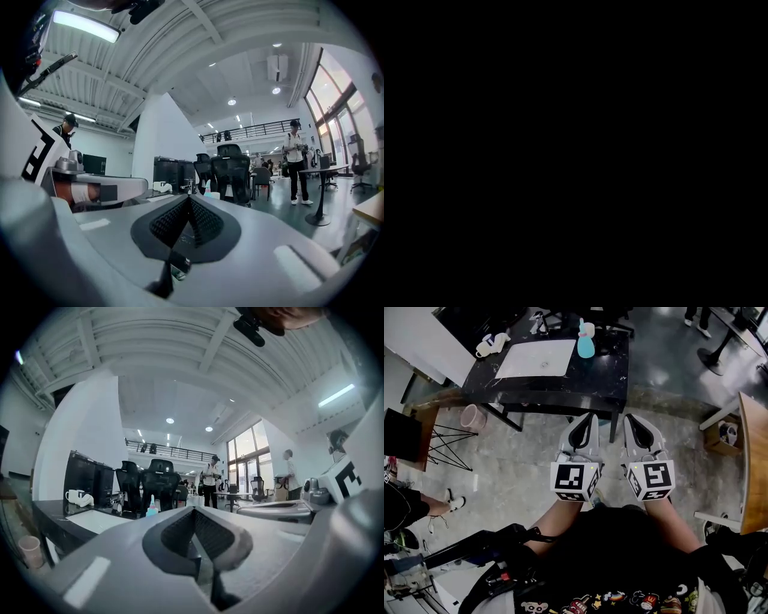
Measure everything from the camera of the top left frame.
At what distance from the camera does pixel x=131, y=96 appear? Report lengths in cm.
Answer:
Approx. 187.8 cm.
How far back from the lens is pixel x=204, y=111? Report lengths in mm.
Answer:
Approx. 6663 mm.
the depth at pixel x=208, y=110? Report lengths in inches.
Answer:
Approx. 257.1 in.
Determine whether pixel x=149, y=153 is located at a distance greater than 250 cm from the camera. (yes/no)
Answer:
No.
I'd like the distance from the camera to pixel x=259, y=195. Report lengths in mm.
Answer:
Approx. 2100 mm.
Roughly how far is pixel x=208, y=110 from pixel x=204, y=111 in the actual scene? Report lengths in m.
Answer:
Approx. 0.378 m.
